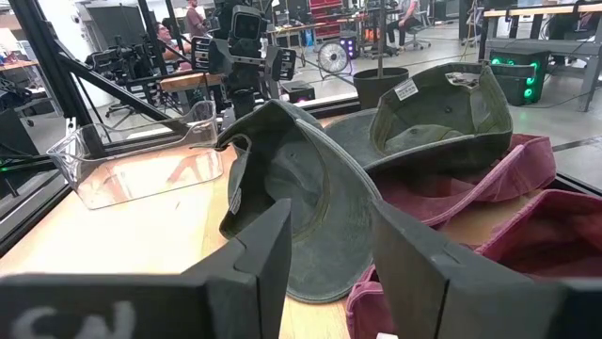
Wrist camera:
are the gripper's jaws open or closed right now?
open
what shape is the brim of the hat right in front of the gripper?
wide and curved
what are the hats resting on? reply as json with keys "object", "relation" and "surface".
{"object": "hats", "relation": "on", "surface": "wooden tabletop"}
Robot, is the green cap seen at <293, 188> under 200 mm from your finger tips?
No.
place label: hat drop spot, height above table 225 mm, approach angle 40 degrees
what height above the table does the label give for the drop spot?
the label gives a height of 225 mm above the table.
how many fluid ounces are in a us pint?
16 fluid ounces
